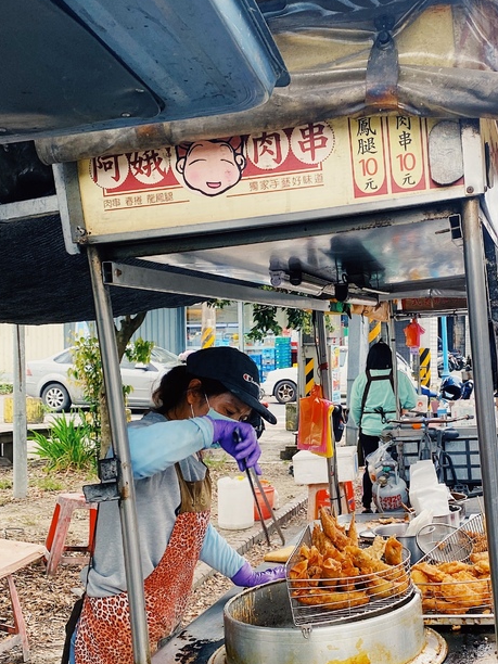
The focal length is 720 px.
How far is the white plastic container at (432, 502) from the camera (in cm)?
417.6
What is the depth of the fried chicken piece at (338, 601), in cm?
224.8
